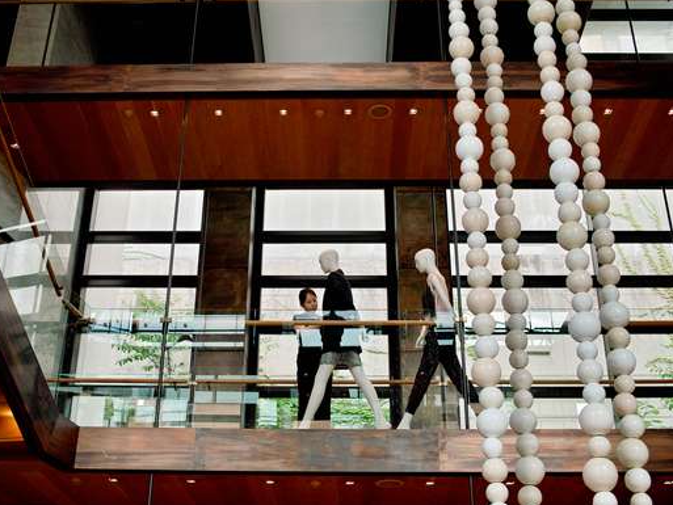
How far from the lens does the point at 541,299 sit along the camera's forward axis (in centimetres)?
912

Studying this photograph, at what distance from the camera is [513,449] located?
5.26m

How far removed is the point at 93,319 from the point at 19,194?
1.39 metres

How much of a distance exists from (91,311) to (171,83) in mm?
2174

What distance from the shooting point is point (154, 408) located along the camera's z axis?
5.69 metres

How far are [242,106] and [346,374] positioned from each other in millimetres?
2784

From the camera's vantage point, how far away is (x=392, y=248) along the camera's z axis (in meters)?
9.78

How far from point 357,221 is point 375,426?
4.75m

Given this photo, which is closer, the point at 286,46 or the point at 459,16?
the point at 459,16

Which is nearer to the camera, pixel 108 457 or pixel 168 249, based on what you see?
pixel 108 457

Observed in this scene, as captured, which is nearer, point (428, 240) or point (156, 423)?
point (156, 423)

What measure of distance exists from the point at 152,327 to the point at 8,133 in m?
1.87

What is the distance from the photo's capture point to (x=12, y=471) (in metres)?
5.54

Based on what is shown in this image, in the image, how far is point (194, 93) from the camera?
6865 millimetres

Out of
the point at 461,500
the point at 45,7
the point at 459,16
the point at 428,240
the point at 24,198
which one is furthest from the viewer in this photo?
the point at 428,240

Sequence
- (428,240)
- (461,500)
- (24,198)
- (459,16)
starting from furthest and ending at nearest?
(428,240), (461,500), (24,198), (459,16)

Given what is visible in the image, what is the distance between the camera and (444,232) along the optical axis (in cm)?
960

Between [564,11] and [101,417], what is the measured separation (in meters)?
4.36

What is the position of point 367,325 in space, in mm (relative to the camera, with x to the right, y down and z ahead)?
(245, 573, 6027)

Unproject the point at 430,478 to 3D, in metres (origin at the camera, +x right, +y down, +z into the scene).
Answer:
(0.70, 1.67, 5.72)

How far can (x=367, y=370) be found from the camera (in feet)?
19.3

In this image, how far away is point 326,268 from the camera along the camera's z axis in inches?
239

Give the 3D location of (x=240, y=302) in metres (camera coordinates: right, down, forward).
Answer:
(-1.16, 0.60, 9.32)
